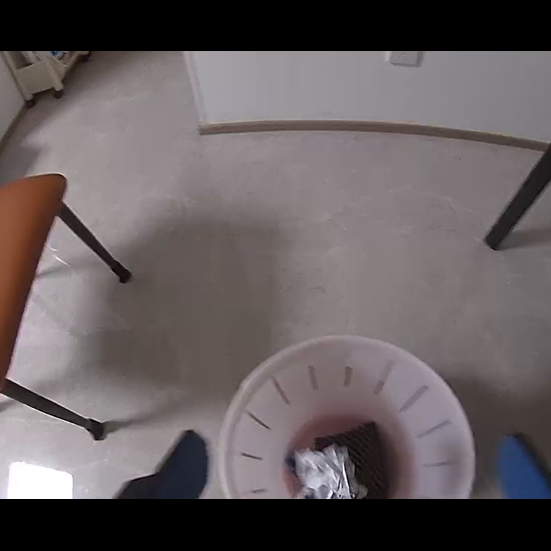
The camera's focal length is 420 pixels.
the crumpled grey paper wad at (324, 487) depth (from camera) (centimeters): 51
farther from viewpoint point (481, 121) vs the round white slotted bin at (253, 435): point (481, 121)
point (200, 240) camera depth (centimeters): 117
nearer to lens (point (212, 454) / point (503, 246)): point (212, 454)
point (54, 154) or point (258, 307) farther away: point (54, 154)
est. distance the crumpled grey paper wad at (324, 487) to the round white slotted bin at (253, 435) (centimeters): 15
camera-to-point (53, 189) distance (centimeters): 73
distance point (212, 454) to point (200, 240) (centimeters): 58
